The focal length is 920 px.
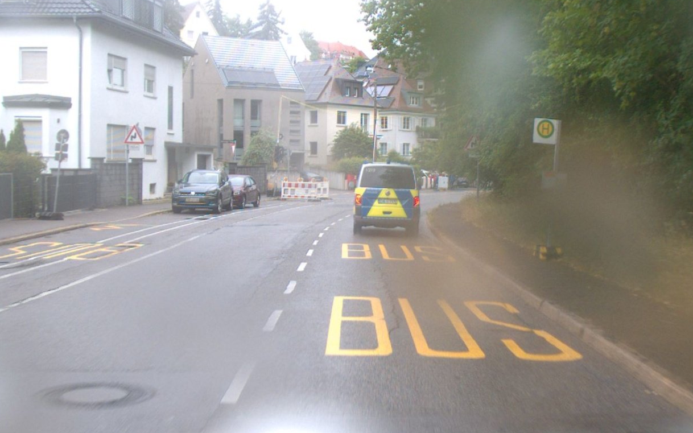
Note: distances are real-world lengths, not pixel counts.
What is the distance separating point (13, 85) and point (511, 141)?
74.7 ft

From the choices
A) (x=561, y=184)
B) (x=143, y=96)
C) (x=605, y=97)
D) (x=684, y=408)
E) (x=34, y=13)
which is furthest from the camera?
(x=143, y=96)

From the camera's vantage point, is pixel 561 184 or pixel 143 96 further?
pixel 143 96

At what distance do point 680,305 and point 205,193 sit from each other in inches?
1043

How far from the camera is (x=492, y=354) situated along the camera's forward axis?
8379 millimetres

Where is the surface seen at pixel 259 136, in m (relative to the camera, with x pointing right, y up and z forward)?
(-7.31, 6.43, 77.59)

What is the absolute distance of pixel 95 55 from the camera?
38601 millimetres

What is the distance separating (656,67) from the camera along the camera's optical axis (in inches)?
546

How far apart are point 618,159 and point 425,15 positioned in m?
20.3

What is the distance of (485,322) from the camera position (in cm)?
1025

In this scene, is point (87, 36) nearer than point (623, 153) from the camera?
No

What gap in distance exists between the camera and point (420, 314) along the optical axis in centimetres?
1077

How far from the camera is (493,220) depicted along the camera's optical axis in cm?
2694

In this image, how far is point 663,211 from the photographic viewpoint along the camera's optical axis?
16.2m

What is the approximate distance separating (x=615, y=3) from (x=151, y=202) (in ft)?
102

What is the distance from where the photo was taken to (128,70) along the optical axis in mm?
42348

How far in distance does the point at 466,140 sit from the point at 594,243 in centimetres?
1987

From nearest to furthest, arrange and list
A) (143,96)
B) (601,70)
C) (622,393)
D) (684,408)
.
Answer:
1. (684,408)
2. (622,393)
3. (601,70)
4. (143,96)

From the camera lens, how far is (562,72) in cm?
1588

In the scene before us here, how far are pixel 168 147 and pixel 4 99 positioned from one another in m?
10.6

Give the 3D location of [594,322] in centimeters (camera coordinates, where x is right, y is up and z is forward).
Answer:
(253, -103, 930)

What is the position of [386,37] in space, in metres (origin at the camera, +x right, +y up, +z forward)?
(1.78, 7.58, 40.69)

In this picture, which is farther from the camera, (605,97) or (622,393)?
(605,97)
